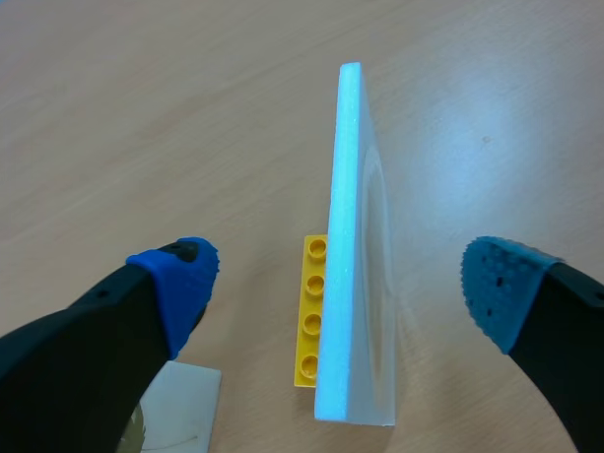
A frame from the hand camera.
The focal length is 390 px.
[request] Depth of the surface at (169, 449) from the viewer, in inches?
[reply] 6.4 in
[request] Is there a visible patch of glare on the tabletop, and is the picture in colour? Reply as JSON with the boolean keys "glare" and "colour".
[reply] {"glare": true, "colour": true}
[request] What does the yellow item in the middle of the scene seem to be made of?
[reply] It seems to be made of plastic.
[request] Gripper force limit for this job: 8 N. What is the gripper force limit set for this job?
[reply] The gripper force limit is 8 N.
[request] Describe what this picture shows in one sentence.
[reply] Two black gripper fingers with blue tips are positioned on either side of an upright white block and a yellow studded brick on a tan tabletop, with another pale object partly hidden at the lower left.
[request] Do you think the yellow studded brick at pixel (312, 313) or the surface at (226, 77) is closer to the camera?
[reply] the yellow studded brick at pixel (312, 313)
